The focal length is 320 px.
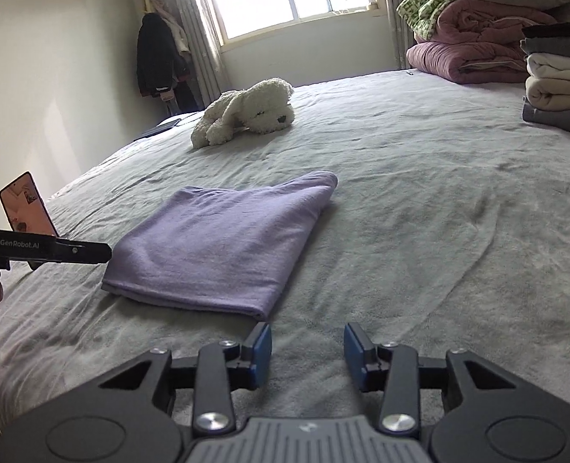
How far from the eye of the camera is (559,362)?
9.6 cm

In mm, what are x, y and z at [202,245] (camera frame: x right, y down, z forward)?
(-67, 11, 254)

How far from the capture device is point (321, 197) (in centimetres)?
28.2

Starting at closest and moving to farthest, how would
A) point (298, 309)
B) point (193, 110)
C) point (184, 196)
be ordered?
point (298, 309) < point (184, 196) < point (193, 110)

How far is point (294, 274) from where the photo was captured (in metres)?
0.22

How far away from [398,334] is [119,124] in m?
2.60

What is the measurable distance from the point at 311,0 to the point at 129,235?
2.80 metres

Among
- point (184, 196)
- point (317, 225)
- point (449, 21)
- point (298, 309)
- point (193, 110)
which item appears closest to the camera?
point (298, 309)

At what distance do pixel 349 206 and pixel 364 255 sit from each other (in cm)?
8.0

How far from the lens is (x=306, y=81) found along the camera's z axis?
2462 mm

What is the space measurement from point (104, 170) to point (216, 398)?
1.25 meters

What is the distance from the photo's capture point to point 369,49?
220.2 centimetres

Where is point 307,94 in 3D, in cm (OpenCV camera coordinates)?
(8.0, -52.2, 112.5)

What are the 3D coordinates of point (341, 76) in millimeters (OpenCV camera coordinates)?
(447, -1288, 2369)

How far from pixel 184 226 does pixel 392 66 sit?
251.0 centimetres

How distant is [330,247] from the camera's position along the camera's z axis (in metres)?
0.23

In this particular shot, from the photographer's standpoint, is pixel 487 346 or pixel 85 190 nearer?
pixel 487 346

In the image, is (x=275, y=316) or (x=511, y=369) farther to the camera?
(x=275, y=316)

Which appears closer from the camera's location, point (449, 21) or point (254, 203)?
point (254, 203)

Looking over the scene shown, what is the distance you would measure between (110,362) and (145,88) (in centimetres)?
271.6

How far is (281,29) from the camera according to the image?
2.29 m

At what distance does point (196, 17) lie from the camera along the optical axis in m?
2.17

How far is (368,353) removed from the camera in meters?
0.10
